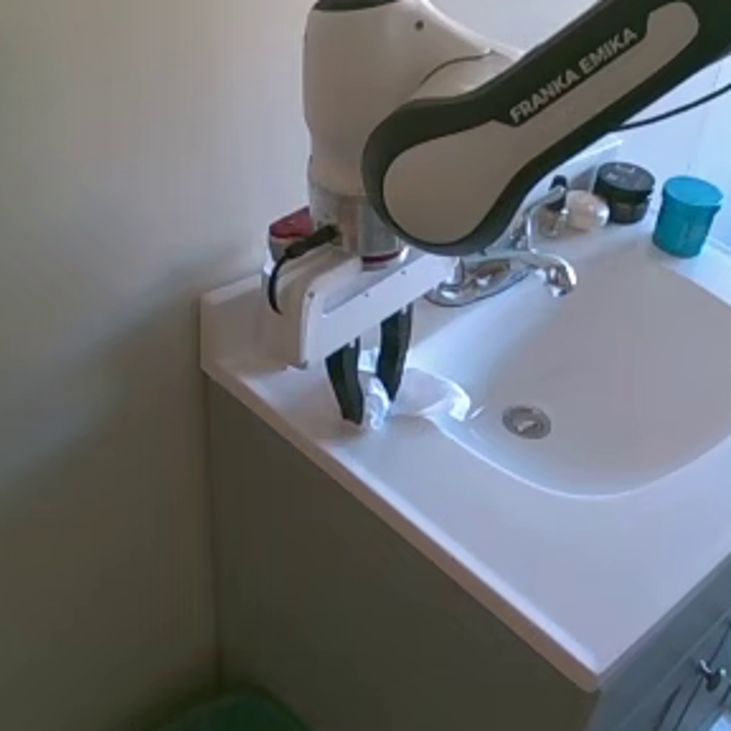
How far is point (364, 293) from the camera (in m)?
0.783
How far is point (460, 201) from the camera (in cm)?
60.0
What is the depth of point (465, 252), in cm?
63.3
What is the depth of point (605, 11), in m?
0.540
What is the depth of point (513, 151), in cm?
58.4
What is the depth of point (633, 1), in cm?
53.3
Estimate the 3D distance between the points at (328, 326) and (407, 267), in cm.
9.3
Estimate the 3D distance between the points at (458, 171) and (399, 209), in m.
0.045
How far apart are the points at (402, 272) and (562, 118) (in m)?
0.267
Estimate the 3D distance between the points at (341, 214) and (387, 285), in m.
0.090
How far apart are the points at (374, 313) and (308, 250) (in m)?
0.094
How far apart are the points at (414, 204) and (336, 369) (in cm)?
24.7
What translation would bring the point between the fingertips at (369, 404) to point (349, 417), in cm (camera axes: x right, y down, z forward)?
-1.5, 1.2, -2.5
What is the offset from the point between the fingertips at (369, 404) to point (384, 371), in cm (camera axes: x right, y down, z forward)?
1.3, -3.0, 0.3
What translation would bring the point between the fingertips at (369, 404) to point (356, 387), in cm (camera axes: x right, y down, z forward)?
-0.7, -1.3, -4.9
